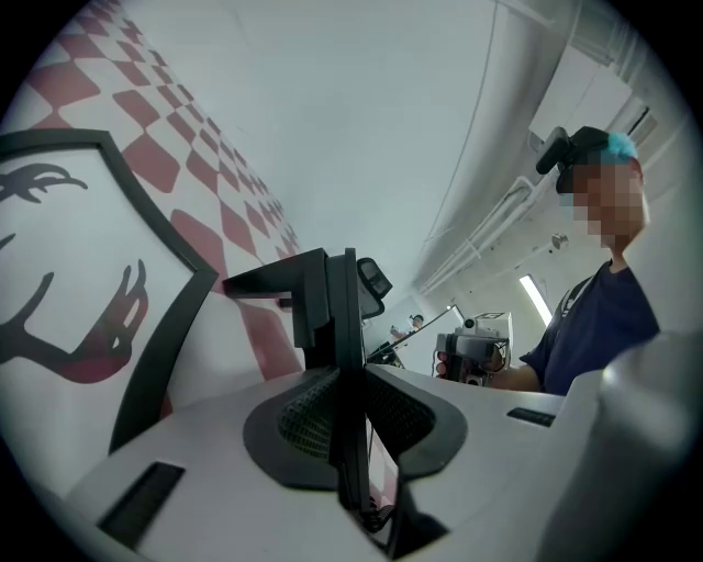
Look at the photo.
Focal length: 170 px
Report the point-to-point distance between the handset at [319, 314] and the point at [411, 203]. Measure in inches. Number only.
58.2
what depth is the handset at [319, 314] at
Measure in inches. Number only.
4.3
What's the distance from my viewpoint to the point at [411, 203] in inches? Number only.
51.0
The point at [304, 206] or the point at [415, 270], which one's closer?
point at [304, 206]
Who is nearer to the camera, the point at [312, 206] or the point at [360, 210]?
point at [312, 206]
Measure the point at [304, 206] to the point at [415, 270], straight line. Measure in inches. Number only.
129.1
